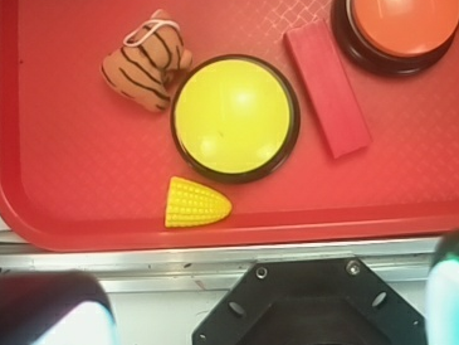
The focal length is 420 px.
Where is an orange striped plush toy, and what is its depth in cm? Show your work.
Location: (145, 63)
Edges: (124, 94), (181, 37)
Span in the image = sqrt((181 - 124)^2 + (94 - 37)^2) = 81 px
True span: about 5.2 cm
Distance = focal length * true span / span in the image = 420 * 5.2 / 81 = 27.0 cm
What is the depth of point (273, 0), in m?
0.293
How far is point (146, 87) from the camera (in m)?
0.262
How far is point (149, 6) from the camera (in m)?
0.292
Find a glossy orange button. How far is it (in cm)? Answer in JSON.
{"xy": [403, 4], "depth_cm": 25.9}
